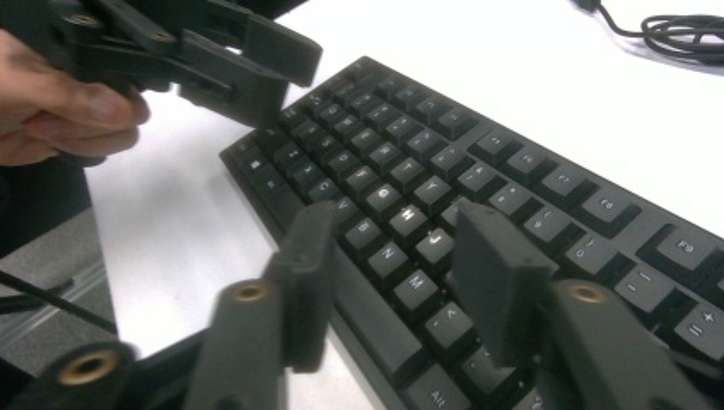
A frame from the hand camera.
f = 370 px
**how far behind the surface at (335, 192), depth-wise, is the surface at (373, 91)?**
5.0 centimeters.

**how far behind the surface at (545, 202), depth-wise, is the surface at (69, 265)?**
104.8 centimeters.

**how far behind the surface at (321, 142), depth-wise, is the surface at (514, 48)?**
4.3 centimeters.

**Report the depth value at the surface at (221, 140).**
28.6 centimeters.

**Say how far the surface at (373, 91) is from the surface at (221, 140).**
12.6 centimeters.

